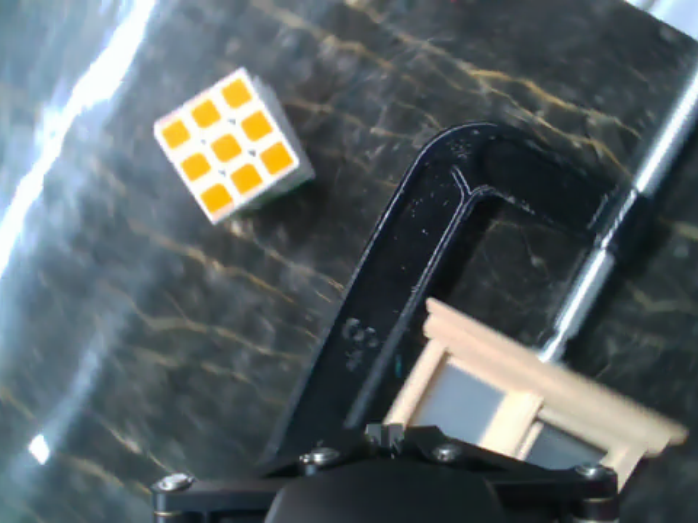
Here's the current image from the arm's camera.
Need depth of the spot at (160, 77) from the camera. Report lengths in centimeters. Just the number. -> 39.4
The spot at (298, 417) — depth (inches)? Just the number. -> 15.4
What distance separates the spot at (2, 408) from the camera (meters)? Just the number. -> 0.422
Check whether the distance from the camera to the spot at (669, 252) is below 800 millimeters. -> Yes.
